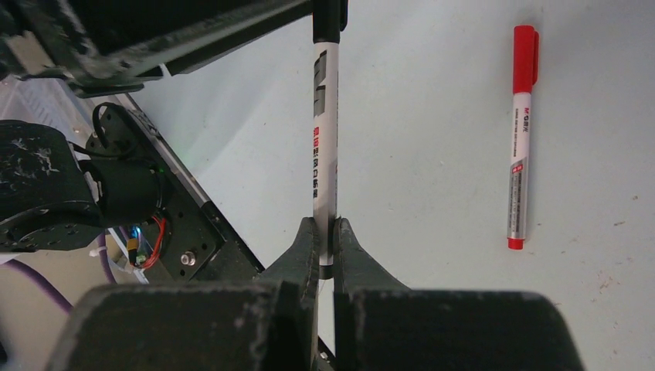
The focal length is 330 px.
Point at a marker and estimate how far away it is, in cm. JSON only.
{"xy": [526, 36], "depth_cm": 20.5}
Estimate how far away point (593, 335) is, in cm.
20.8
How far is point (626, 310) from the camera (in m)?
0.20
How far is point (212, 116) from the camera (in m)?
0.32
